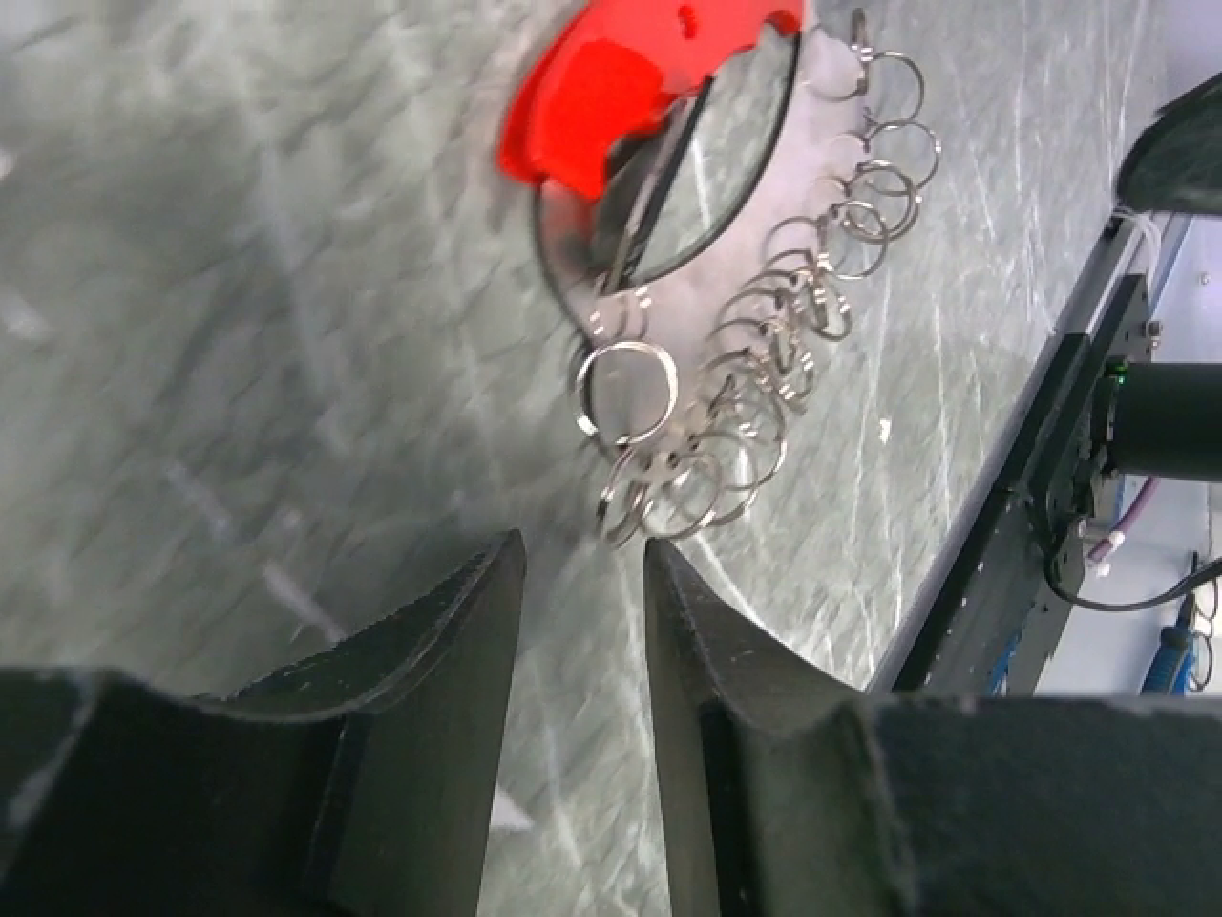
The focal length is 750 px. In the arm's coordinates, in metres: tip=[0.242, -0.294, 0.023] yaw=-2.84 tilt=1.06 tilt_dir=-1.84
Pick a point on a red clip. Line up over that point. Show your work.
Red clip: pixel (608, 81)
Spot straight below the gripper: (537, 543)
Gap right in the image ~ 0.006 m
Gap up in the image ~ 0.094 m
Image right, in the arm's axes = (cos(yaw), sin(yaw)) = (cos(-2.84), sin(-2.84)) = (-0.955, -0.297)
Image up, in the arm's axes = (-sin(yaw), cos(yaw)) = (0.297, -0.955)
Move = gap right * image right + gap up * image up = 0.006 * (-0.955, -0.297) + 0.094 * (0.297, -0.955) = (0.022, -0.092) m
Goal = tip + move = (0.242, -0.294) + (0.022, -0.092) = (0.264, -0.386) m
Distance to move = sqrt(0.022**2 + (-0.092)**2) = 0.095 m
Lined up to begin with (within 0.02 m)? 0.095 >= 0.02, so no
